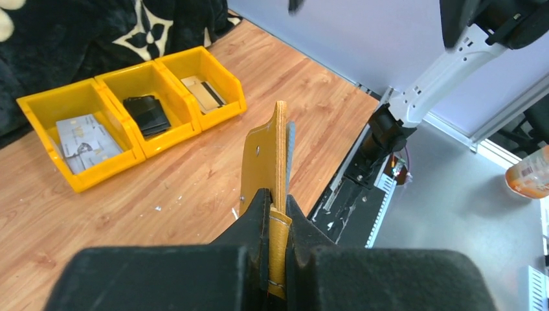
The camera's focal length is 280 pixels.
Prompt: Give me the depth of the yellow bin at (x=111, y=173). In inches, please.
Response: 18.7 inches or so.

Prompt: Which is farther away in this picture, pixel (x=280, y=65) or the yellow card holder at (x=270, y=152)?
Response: Pixel (x=280, y=65) is further away.

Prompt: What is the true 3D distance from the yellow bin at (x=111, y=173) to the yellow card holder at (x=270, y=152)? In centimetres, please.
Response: Estimated: 44.5 centimetres.

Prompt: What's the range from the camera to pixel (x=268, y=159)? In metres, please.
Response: I'd say 0.136 metres.

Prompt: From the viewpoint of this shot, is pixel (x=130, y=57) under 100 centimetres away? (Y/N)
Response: Y

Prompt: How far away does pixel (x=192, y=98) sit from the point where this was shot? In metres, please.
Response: Depth: 0.546 metres.

